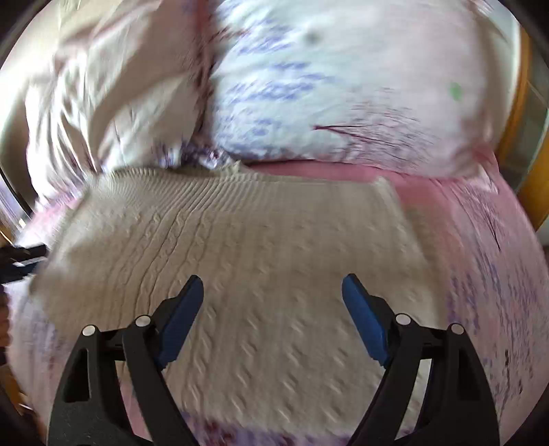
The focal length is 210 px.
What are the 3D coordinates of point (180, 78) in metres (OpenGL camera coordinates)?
(-0.115, 0.180, -0.195)

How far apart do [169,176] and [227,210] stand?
10.5cm

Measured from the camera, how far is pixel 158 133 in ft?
0.70

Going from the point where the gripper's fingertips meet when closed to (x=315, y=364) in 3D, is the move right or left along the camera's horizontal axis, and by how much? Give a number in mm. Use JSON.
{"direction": "right", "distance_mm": 24}

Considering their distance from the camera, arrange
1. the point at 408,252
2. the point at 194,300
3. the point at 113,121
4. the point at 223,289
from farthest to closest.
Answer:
the point at 113,121 > the point at 408,252 > the point at 223,289 > the point at 194,300

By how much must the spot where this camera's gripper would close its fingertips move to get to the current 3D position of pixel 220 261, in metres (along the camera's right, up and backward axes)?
(-0.042, 0.008, -0.028)

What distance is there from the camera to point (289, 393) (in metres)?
0.10

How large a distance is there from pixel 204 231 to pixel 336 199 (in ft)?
0.43

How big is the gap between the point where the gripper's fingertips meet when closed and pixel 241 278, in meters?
0.03

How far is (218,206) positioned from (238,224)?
0.03 meters

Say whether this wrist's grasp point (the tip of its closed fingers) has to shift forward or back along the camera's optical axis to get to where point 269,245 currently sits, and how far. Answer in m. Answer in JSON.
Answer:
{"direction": "forward", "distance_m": 0.040}

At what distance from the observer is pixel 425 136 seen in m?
0.18

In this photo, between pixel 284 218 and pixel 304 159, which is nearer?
pixel 284 218

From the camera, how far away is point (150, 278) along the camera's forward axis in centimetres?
13.1

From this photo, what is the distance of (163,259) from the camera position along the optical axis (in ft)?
0.47

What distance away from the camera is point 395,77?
0.15m

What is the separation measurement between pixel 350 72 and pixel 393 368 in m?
0.23

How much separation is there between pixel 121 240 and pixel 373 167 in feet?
0.95

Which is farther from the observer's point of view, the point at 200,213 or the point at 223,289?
the point at 200,213

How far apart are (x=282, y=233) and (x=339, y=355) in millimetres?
107

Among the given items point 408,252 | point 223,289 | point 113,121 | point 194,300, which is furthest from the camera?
point 113,121

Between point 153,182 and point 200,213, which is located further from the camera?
point 153,182

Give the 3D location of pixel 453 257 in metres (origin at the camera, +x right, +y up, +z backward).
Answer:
(0.187, -0.034, -0.157)

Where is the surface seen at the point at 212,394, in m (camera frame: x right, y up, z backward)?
(-0.038, -0.105, -0.095)

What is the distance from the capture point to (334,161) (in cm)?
24.9

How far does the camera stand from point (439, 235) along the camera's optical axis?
0.575 feet

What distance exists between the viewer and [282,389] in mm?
97
